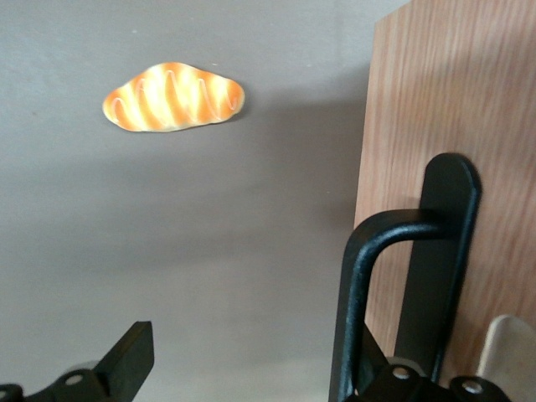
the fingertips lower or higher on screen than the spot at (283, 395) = higher
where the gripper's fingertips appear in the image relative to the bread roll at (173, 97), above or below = below
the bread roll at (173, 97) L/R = left
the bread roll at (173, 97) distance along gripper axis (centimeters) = 16.5
